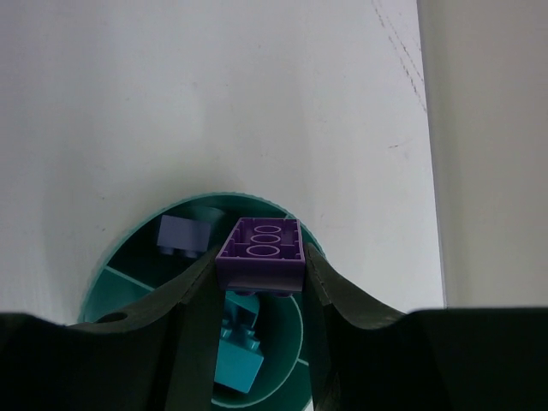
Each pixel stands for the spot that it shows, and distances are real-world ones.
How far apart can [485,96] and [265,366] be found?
395 millimetres

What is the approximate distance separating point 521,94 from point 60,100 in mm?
437

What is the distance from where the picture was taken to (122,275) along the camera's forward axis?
16.1 centimetres

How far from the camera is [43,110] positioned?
0.739 ft

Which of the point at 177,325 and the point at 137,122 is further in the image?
the point at 137,122

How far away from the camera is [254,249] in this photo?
140 mm

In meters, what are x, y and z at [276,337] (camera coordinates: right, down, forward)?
(0.001, 0.072, 0.188)

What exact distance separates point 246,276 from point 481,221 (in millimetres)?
388

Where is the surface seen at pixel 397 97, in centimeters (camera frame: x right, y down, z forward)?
(14.4, -13.1, 39.8)

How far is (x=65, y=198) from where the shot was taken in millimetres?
229

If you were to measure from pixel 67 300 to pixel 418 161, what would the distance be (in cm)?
38.3

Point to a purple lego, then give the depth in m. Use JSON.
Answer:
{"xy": [259, 248], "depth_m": 0.141}

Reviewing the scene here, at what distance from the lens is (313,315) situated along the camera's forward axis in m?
0.091

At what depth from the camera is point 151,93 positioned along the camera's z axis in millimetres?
260

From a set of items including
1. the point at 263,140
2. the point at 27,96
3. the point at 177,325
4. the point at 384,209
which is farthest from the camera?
the point at 384,209

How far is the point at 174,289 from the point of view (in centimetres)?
9.3

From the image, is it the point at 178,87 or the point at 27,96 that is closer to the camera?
the point at 27,96

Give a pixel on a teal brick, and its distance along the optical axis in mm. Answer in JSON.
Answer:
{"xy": [236, 355], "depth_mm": 163}

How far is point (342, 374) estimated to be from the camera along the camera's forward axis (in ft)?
0.200
